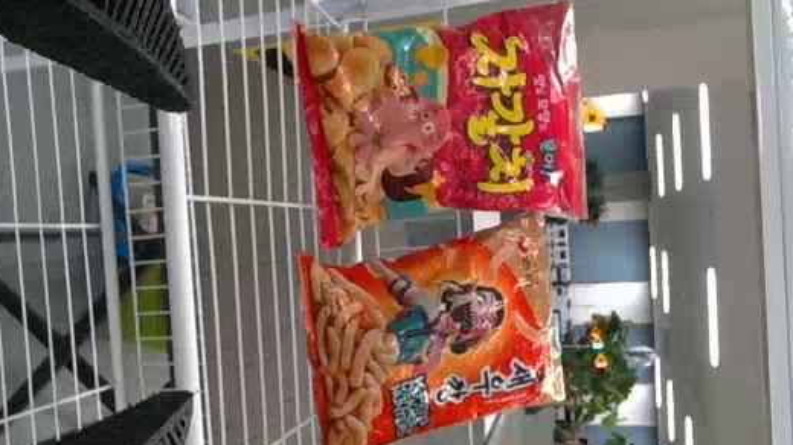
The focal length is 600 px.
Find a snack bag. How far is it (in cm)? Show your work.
Pixel: (433, 339)
Opposite edges: (312, 359), (551, 319)
Span in the image = √((551 − 312)² + (359 − 319)²) = 242 px
Real span ≈ 19.6 cm
Depth = focal length × real span ÷ span in the image = 600 × 19.6 ÷ 242 = 48.6 cm
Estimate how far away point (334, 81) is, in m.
0.45
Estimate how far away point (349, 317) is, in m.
0.44
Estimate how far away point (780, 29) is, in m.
0.46
